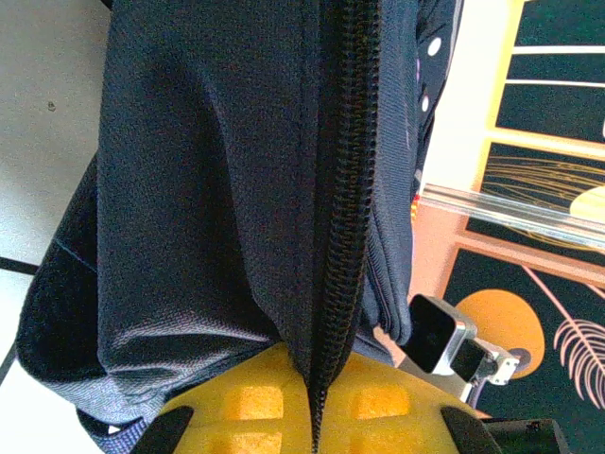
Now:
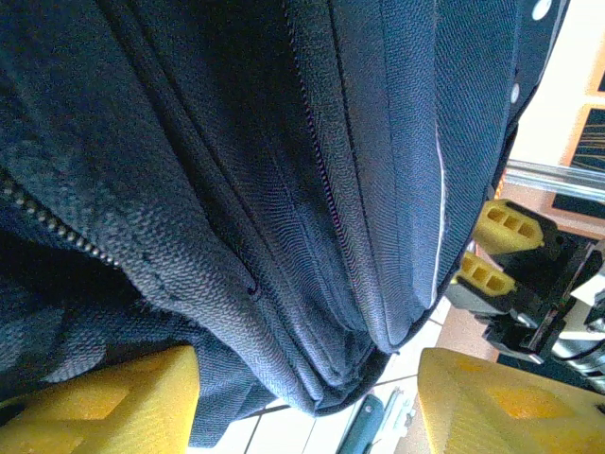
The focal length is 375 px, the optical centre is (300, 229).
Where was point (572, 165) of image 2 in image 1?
[481, 191]
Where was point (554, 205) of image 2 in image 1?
[467, 228]
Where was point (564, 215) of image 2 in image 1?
[475, 237]
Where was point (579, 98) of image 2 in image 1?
[481, 132]
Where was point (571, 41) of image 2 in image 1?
[469, 81]
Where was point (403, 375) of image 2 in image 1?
hidden
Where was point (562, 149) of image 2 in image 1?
[472, 177]
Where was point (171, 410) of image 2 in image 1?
on the gripper
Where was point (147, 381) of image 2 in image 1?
on the gripper
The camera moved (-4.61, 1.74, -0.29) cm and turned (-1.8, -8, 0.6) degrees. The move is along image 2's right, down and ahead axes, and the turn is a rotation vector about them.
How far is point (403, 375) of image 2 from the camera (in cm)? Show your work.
Same point in image 1: hidden, so can't triangulate
Estimated depth ≈ 56.5 cm
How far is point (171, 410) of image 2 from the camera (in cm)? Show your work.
Same point in image 1: it moves with the camera, so can't triangulate
Estimated depth ≈ 7.4 cm
